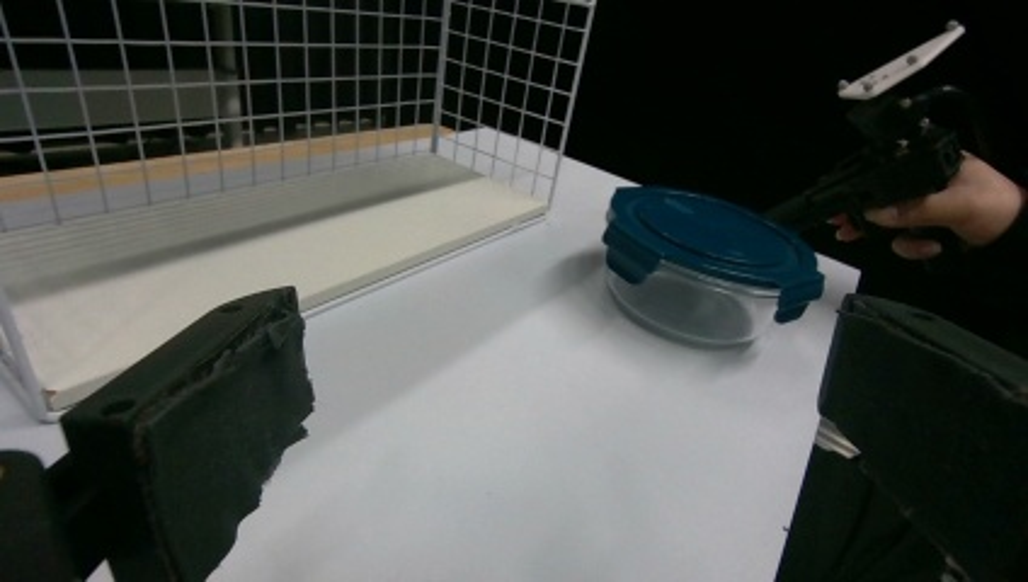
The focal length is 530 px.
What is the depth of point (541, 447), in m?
0.259
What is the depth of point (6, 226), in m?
0.326
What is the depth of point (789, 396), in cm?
33.2
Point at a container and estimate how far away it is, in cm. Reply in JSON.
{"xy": [716, 275], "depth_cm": 32.0}
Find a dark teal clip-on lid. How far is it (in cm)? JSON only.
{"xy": [675, 226], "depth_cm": 35.8}
